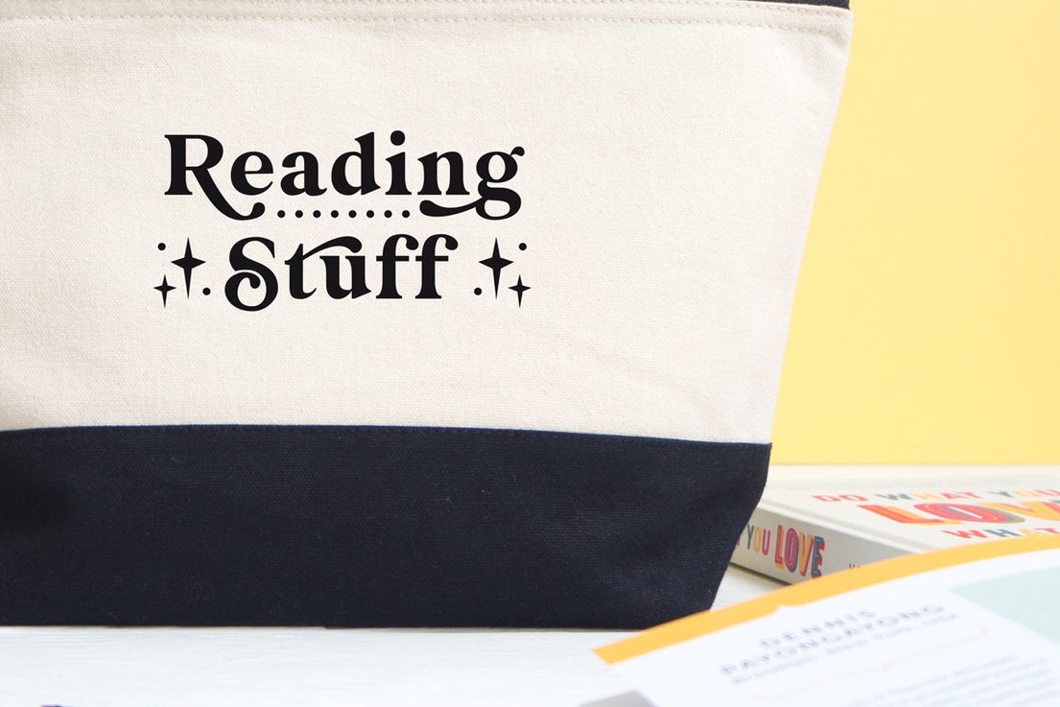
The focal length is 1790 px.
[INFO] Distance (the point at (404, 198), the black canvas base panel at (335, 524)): 9.2 cm
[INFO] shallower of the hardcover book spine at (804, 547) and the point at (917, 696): the point at (917, 696)
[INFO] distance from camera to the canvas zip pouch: 49.6 cm
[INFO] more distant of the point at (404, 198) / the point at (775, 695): the point at (404, 198)
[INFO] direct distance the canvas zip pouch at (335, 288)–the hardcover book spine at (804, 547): 16.7 cm
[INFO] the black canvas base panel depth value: 49.2 cm
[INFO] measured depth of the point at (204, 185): 49.6 cm
